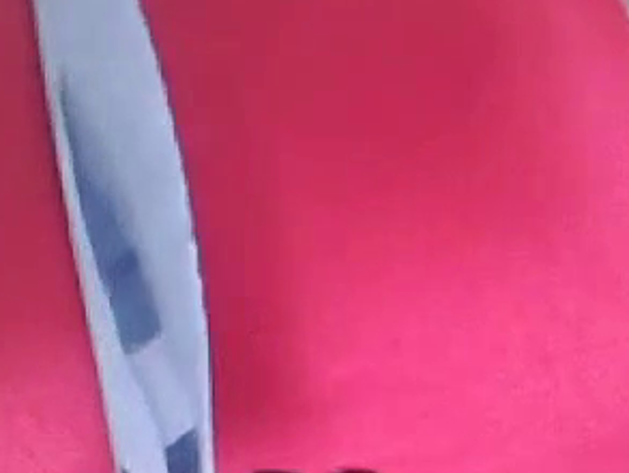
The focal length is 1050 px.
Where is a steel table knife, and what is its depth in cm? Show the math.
Pixel: (125, 233)
Opposite edges: (74, 256), (194, 234)
Size in the image = √((194 - 74)² + (256 - 234)²) = 122 px
Actual size ≈ 1.6 cm
Distance = focal length · actual size / size in the image = 1050 · 1.6 / 122 = 13.8 cm
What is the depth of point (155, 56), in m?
0.149
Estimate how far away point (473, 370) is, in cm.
14.3
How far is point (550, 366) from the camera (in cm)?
14.4
